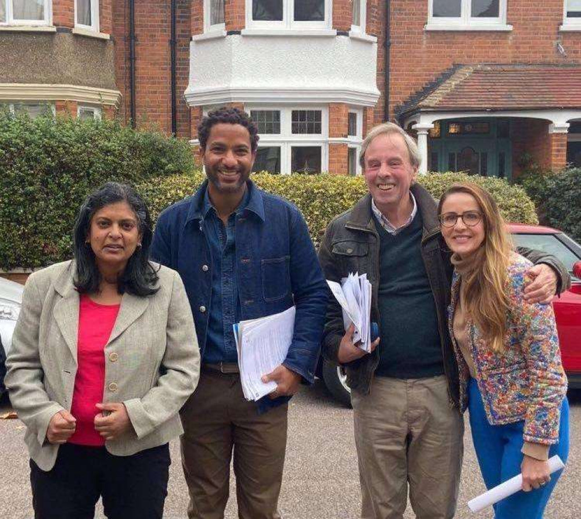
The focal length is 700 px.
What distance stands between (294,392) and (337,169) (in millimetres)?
10140

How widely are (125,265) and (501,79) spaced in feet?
39.9

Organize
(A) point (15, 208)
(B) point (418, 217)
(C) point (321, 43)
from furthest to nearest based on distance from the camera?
(C) point (321, 43) → (A) point (15, 208) → (B) point (418, 217)

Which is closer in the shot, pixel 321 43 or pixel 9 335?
pixel 9 335

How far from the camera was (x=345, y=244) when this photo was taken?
2920 mm

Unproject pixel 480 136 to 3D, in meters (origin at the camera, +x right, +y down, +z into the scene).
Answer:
(3.88, -2.50, 14.27)

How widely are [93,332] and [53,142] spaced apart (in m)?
6.90

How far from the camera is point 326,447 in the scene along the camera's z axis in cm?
503

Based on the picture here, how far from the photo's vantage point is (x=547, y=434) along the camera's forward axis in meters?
2.44

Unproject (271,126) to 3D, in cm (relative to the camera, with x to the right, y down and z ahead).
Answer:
(-35, -247, 1306)

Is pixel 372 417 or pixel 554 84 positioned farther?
pixel 554 84

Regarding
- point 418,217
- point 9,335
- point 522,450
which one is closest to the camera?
point 522,450

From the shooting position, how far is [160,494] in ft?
8.38

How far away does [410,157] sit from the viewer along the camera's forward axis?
113 inches

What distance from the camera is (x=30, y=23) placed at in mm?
12508

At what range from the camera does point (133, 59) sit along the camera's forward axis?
13516mm

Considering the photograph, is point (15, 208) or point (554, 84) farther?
point (554, 84)

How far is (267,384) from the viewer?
2.82 metres

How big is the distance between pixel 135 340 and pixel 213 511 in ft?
3.12

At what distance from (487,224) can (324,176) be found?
7009 mm

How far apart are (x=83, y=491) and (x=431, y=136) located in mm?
12730

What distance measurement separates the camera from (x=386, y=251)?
2885 millimetres

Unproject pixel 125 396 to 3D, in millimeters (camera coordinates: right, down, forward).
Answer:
(-583, 483, 2467)
